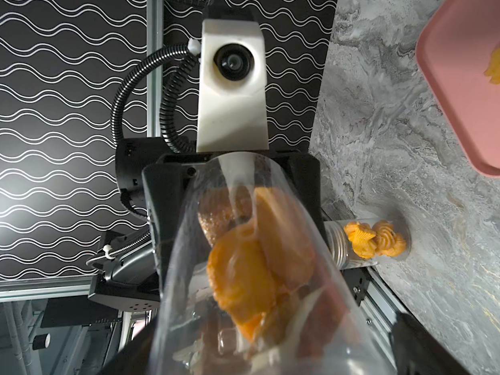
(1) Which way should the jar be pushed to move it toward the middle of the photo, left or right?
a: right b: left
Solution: b: left
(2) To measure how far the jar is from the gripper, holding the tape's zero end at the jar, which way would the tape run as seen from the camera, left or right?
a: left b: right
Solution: a: left
